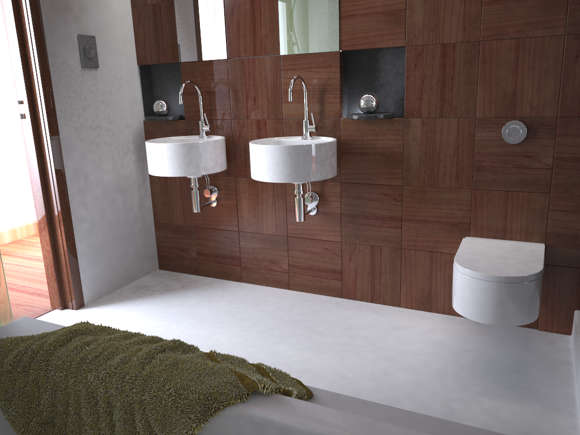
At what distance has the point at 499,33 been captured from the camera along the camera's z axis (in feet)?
6.81

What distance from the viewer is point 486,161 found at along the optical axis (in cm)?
222

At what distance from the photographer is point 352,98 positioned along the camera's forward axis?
8.33 ft

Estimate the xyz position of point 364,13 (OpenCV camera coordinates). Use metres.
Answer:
(0.34, -0.94, 2.30)

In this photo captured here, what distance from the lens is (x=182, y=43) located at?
2.77m

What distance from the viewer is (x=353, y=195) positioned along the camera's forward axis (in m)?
2.54

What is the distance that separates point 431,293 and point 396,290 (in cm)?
17

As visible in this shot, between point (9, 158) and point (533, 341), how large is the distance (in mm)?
3848

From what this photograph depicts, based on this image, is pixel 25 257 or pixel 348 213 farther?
pixel 25 257

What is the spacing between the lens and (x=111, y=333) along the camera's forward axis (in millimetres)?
1362

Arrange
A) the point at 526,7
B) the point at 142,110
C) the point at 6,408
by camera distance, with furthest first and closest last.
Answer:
the point at 142,110 > the point at 526,7 > the point at 6,408

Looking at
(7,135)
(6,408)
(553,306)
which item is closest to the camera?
(6,408)

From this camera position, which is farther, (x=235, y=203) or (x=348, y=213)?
(x=235, y=203)

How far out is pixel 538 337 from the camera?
223 centimetres

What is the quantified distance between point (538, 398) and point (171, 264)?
2190mm

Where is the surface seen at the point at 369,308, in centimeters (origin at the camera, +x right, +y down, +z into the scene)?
(40, 47, 257)

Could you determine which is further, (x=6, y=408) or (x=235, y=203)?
(x=235, y=203)

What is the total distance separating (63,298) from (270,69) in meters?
1.64

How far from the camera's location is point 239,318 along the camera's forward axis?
99.1 inches

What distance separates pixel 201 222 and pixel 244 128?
25.4 inches

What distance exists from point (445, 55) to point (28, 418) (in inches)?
79.5

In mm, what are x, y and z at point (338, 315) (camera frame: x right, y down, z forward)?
(242, 490, 2507)

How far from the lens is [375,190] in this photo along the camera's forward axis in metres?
2.48
